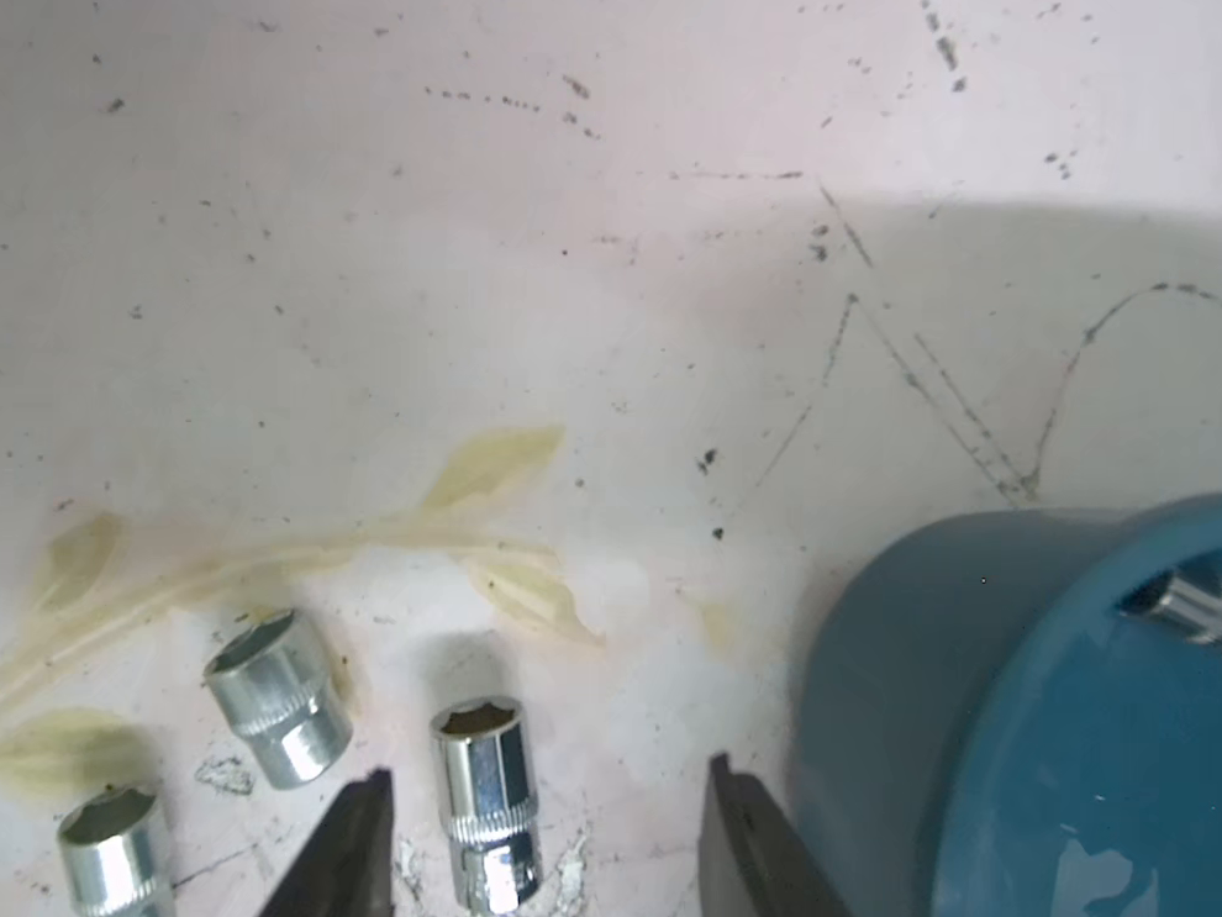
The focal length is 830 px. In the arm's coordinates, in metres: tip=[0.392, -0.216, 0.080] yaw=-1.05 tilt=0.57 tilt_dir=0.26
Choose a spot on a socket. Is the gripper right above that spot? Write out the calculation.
Socket: pixel (488, 823)
Where the gripper would land: (497, 670)
Gap right in the picture ≈ -0.003 m
Gap up in the picture ≈ -0.020 m
Picture right, in the arm's axes = (cos(yaw), sin(yaw)) = (cos(-1.05), sin(-1.05)) = (0.498, -0.867)
Picture up, in the arm's axes = (-sin(yaw), cos(yaw)) = (0.867, 0.498)
Move = gap right × picture right + gap up × picture up = -0.003 × (0.498, -0.867) + (-0.020) × (0.867, 0.498) = (-0.019, -0.007) m
Target = tip + move = (0.392, -0.216) + (-0.019, -0.007) = (0.373, -0.223) m
Distance to move = √((-0.019)² + (-0.007)²) = 0.02025 m
Lined up (within 0.02 m)? 0.02025 ≥ 0.02, so no
